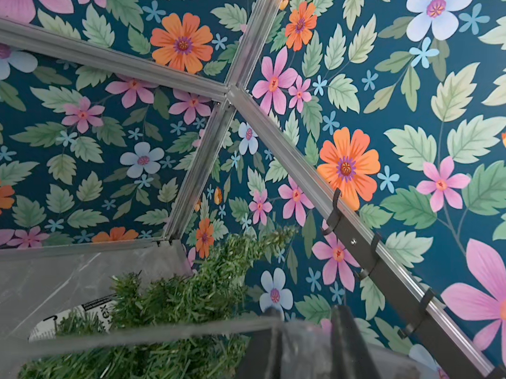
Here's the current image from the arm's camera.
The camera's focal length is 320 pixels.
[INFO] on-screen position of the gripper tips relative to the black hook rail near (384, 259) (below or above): Below
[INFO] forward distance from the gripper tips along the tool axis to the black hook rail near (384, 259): 0.236 metres
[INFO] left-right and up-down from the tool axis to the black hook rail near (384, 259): Right: 0.107 metres; down: 0.214 metres
